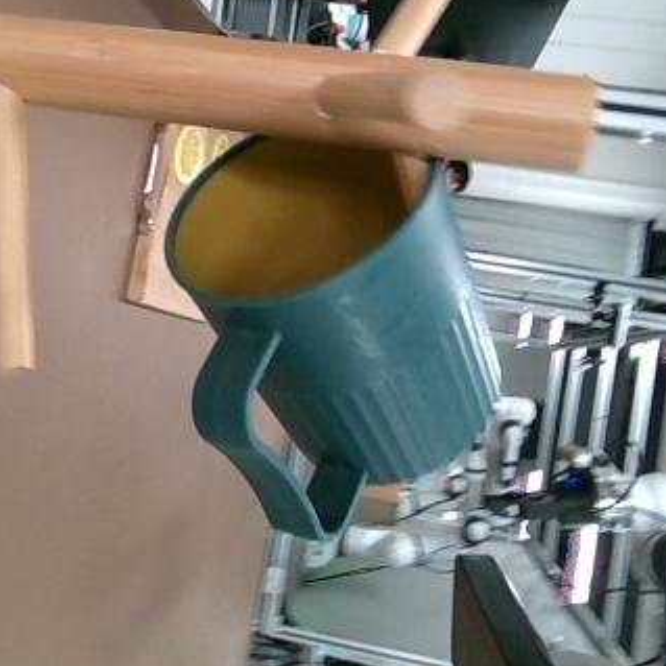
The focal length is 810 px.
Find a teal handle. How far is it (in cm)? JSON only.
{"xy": [316, 510], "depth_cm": 23.8}
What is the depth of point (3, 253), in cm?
20.7
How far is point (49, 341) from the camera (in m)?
0.595
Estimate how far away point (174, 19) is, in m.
0.749
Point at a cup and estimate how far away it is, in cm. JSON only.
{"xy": [335, 295], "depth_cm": 19.6}
